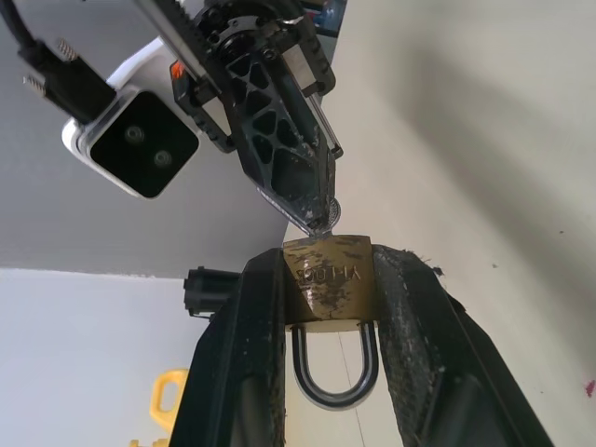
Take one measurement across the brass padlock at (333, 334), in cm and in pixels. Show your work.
Physical size ≈ 4.4 cm
Edge pixels: (325, 236), (340, 407)
Size in pixels = √((340 − 325)² + (407 − 236)²) = 172 px
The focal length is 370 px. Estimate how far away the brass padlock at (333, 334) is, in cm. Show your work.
Depth = focal length × physical size ÷ size in pixels = 370 × 4.4 ÷ 172 = 9.5 cm
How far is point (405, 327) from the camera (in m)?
0.07
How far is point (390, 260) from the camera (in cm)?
8.4
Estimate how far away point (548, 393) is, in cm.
15.9
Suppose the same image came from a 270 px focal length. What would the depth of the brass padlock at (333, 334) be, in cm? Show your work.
Depth = focal length × physical size ÷ size in pixels = 270 × 4.4 ÷ 172 = 6.9 cm
